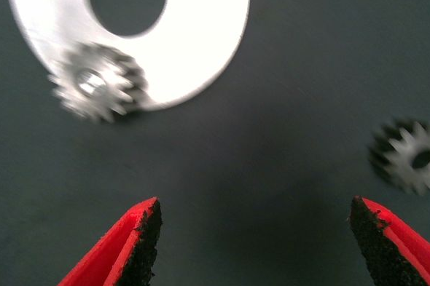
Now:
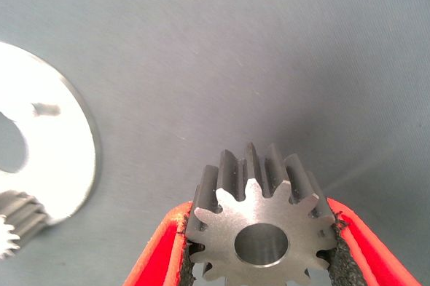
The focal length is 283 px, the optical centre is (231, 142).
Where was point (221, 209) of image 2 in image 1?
moved
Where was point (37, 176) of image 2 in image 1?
[158, 47]
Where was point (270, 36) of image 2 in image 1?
out of view
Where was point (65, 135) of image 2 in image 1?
[217, 10]
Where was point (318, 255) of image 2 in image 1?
on the gripper
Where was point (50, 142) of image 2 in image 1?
[195, 12]
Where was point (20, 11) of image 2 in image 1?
out of view
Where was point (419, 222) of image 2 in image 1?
out of view
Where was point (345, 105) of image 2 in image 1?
out of view
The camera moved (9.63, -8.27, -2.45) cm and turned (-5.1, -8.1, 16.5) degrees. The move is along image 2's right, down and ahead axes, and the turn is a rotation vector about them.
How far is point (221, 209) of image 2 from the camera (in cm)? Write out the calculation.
In image 1: it moved, so can't triangulate
Depth ~ 7.5 cm
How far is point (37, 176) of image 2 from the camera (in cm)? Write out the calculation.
In image 1: (158, 47)
Lens distortion: small
Corrected for the turn = (158, 47) rotated by (5.1, 8.1, -16.5) degrees = (170, 41)
Shift in y = 41 - 176 = -135 px
Pixels from centre = 41 - 142 = -101 px
Depth = (focal length * move down - pixels from centre * move ahead) / shift = (283 * (-8.27) - (-101) * (-2.45)) / (-135) = (-2340.41 - 247.45) / (-135) = -2587.86 / (-135) = 19.2 cm
